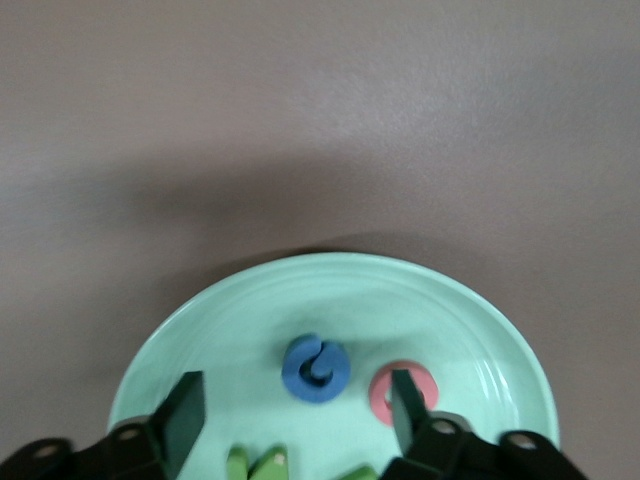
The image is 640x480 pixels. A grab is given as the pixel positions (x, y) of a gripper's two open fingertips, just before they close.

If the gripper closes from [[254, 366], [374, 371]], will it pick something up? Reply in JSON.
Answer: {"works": true}

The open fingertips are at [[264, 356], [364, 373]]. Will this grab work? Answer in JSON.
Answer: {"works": true}

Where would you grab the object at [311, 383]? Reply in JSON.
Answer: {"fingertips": [[258, 365], [370, 365]]}

